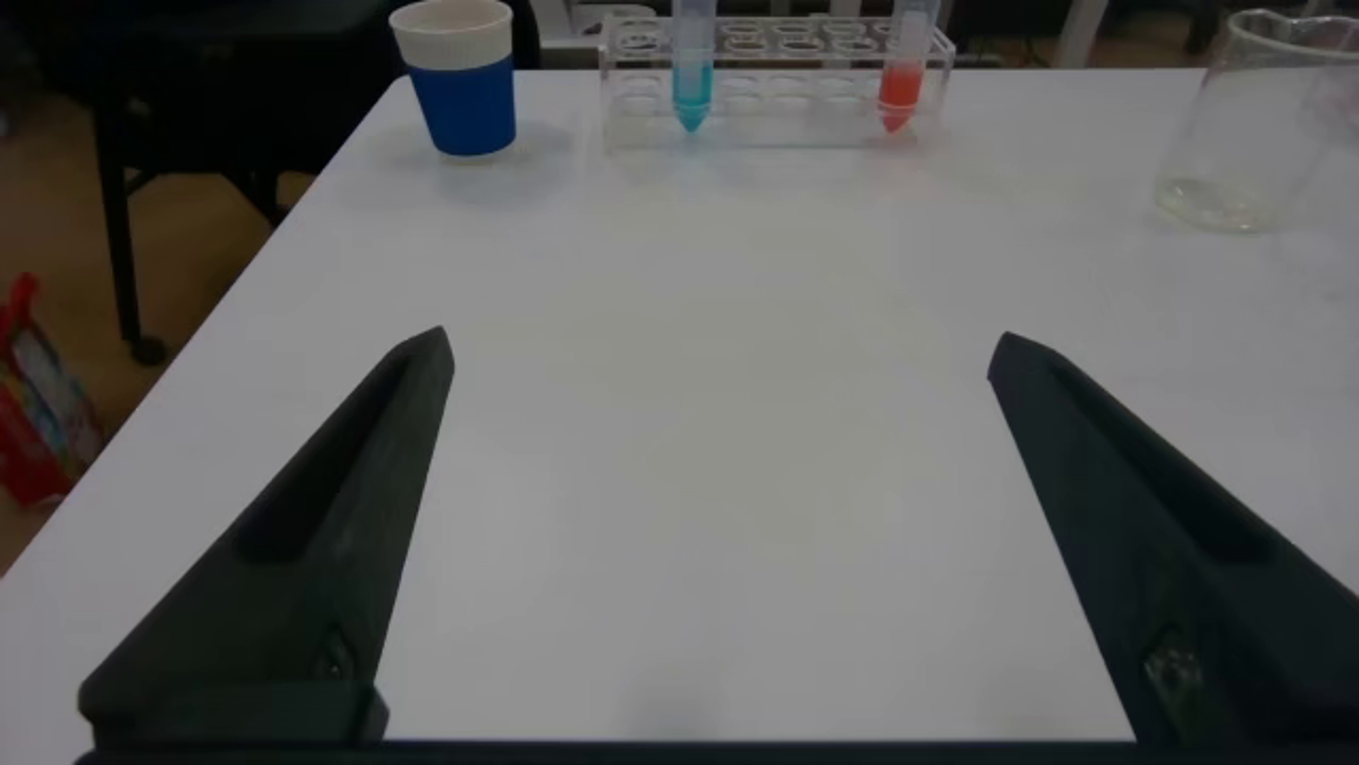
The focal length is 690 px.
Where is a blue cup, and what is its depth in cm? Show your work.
Pixel: (455, 41)
Opposite edges: (413, 81), (512, 77)
Span in the image = √((512 - 413)² + (81 - 77)²) = 99 px
Actual span ≈ 6.4 cm
Distance = focal length · actual span / span in the image = 690 · 6.4 / 99 = 44.6 cm
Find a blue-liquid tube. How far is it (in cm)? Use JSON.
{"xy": [695, 86], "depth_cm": 47.0}
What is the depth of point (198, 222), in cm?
181.5
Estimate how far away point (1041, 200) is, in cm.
44.6
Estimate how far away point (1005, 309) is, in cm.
36.4
